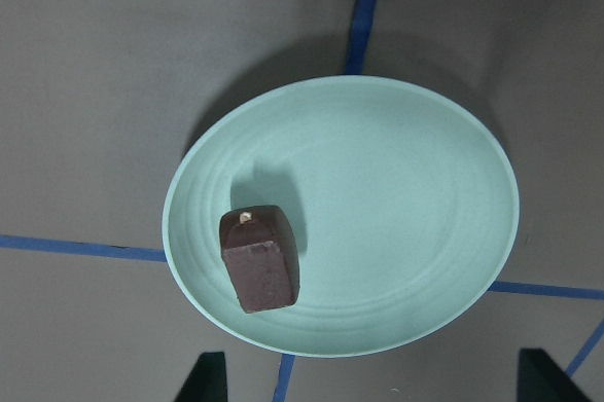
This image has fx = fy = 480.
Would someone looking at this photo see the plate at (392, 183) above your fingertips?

yes

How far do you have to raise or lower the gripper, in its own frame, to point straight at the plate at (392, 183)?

0.049 m up

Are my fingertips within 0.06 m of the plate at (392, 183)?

no

